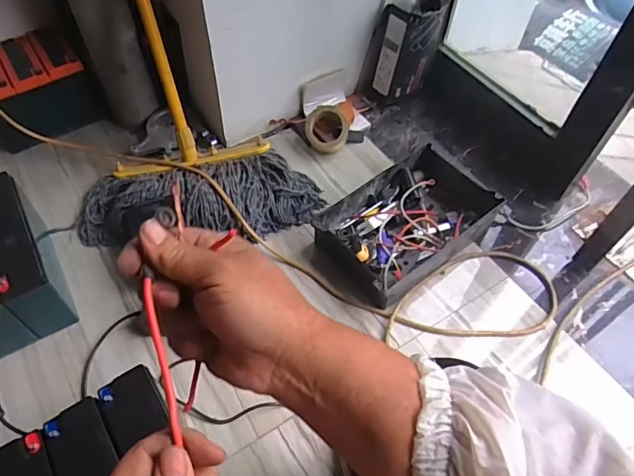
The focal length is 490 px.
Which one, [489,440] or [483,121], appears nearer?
[489,440]

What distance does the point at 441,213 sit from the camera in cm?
105.9

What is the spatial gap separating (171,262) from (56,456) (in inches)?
20.11

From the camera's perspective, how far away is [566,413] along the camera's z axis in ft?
0.90

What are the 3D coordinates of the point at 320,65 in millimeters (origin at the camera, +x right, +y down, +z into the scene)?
(7, -407, 1154)

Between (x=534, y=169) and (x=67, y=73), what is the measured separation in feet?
3.55

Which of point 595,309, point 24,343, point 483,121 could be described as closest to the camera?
point 24,343

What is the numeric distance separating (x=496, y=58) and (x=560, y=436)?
1.38m

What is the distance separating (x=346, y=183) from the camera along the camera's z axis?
1102 mm

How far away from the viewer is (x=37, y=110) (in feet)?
3.60

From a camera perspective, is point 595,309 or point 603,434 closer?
point 603,434

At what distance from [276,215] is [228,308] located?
781 millimetres

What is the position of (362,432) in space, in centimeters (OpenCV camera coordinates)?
(2.4, 10.3, 26.2)

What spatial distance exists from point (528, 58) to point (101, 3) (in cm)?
124.6

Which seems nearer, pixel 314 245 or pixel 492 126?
pixel 314 245

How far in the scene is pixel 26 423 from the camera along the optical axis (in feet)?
2.54

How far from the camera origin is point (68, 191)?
1.09 metres

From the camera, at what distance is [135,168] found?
104.8cm

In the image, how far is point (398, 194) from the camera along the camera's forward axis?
1.04 metres

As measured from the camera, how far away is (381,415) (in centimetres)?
25.8

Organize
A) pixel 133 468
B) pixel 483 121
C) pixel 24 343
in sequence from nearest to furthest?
pixel 133 468 → pixel 24 343 → pixel 483 121

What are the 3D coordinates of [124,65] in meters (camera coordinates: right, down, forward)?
(-0.444, -0.398, 1.101)

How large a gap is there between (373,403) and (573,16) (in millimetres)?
1791
